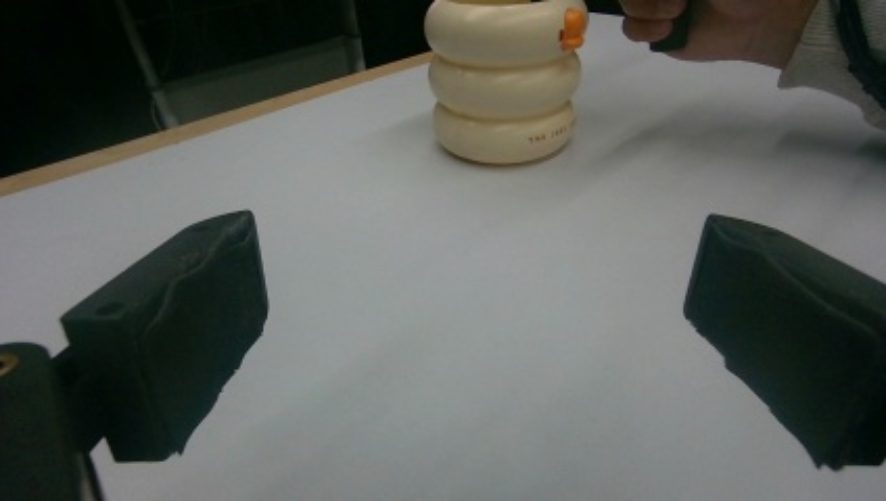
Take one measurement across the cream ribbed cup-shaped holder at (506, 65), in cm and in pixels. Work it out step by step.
Actual span ≈ 9.5 cm
Opposite edges: (431, 82), (577, 82)
Apparent span = 577 - 431 = 146 px
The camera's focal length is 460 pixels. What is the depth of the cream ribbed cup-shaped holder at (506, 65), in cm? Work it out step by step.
Depth = focal length * actual span / apparent span = 460 * 9.5 / 146 = 29.9 cm
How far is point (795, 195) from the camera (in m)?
0.271
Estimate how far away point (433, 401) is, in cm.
17.1
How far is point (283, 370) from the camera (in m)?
0.187
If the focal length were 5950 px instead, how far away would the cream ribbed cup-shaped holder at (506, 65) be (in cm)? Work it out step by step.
Depth = focal length * actual span / apparent span = 5950 * 9.5 / 146 = 387.2 cm
